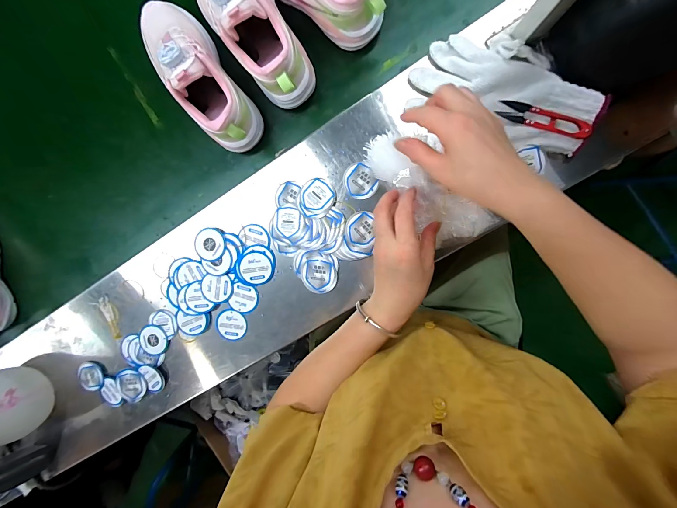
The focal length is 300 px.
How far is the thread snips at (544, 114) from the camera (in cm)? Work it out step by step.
Edge pixels: (499, 102), (592, 130)
Physical size ≈ 11.6 cm
Size in pixels = √((592 − 499)² + (130 − 102)²) = 97 px
Depth = focal length × physical size / size in pixels = 300 × 11.6 / 97 = 35.9 cm
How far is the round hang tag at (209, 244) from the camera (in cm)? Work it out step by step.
Edge pixels: (210, 227), (210, 261)
Physical size ≈ 4.9 cm
Size in pixels = 261 − 227 = 34 px
Depth = focal length × physical size / size in pixels = 300 × 4.9 / 34 = 43.2 cm
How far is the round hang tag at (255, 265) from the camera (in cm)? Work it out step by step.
Edge pixels: (256, 245), (256, 286)
Physical size ≈ 5.8 cm
Size in pixels = 286 − 245 = 41 px
Depth = focal length × physical size / size in pixels = 300 × 5.8 / 41 = 42.4 cm
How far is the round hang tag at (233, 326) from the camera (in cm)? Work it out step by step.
Edge pixels: (215, 324), (247, 324)
Physical size ≈ 4.8 cm
Size in pixels = 247 − 215 = 32 px
Depth = focal length × physical size / size in pixels = 300 × 4.8 / 32 = 45.0 cm
